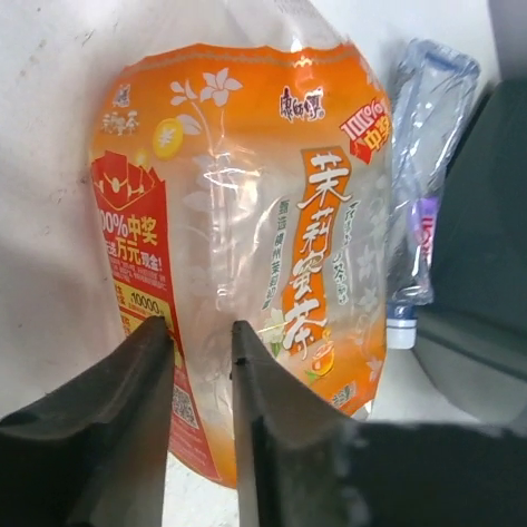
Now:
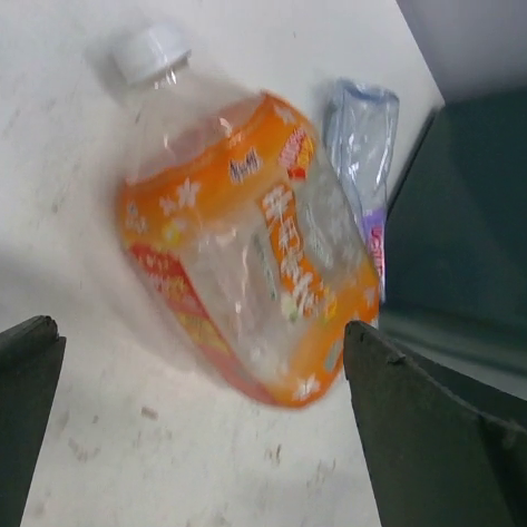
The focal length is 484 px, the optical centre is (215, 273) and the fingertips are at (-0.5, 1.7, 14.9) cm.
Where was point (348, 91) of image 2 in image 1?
[427, 57]
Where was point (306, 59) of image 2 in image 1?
[382, 11]
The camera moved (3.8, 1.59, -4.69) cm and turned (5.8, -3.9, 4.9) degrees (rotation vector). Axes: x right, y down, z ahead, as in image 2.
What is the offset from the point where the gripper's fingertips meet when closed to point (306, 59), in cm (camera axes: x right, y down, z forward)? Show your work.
Match in image 1: (382, 11)
Lens distortion: small
With the camera's turn undone = (382, 11) rotated by (-5.8, 3.9, -4.9) degrees = (390, 52)
Shift in x = 390 - 306 = 84 px
Pixels from centre = 390 - 215 = 175 px
Depth = (focal length * move right - pixels from centre * move ahead) / shift = (484 * 3.8 - 175 * (-4.69)) / 84 = (1839.2 - (-820.75)) / 84 = 2659.95 / 84 = 31.7 cm
Right of the camera = (x - centre x) * depth / focal length = (306 - 215) * 31.7 / 484 = 6.0 cm
Down from the camera = (y - centre y) * depth / focal length = (59 - 273) * 31.7 / 484 = -14.0 cm
From the fingertips = (right, down, depth) - fingertips = (6.0, -14.0, 31.7) - (-0.5, 1.7, 14.9) = (6.5, -15.7, 16.8) cm
Between the fingers? no
